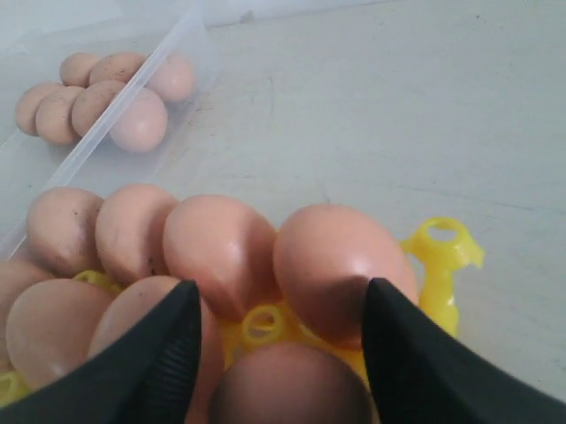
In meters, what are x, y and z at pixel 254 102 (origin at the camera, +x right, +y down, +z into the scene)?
(-0.022, -0.072, 0.340)

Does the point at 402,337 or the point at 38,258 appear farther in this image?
the point at 38,258

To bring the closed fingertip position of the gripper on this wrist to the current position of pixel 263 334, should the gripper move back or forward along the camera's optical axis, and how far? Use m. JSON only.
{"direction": "forward", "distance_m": 0.026}

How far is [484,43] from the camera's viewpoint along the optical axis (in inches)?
11.30

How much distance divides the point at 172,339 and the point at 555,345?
135 millimetres

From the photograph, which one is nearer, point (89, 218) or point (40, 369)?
point (40, 369)

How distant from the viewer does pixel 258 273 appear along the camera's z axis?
0.164m

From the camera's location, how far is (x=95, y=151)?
0.291 metres

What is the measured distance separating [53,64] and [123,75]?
170 millimetres

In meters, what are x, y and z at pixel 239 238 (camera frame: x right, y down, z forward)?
(-0.016, 0.016, 0.164)

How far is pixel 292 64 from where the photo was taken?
0.358 meters

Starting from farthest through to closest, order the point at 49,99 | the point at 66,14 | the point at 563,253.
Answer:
the point at 66,14 → the point at 49,99 → the point at 563,253

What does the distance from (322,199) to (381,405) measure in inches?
5.92

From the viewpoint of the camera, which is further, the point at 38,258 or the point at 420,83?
the point at 420,83

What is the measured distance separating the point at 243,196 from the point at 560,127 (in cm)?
17.3

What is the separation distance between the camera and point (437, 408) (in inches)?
2.70

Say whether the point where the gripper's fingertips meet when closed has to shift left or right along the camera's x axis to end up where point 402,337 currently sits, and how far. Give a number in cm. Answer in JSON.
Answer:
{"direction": "right", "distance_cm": 2.5}

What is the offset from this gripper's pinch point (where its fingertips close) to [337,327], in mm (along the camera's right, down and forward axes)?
(17, 7, 9)

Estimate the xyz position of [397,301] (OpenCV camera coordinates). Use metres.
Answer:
(0.027, 0.025, 0.103)

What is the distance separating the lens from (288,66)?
14.08 inches

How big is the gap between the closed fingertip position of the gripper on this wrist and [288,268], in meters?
0.018

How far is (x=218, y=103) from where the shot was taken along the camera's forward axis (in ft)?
1.174

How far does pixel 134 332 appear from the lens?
8.9 centimetres

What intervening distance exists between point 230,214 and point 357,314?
0.066m

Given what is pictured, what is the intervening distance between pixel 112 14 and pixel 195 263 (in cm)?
47.1

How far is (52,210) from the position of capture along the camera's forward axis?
0.712 ft

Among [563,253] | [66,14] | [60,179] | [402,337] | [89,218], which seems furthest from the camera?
[66,14]
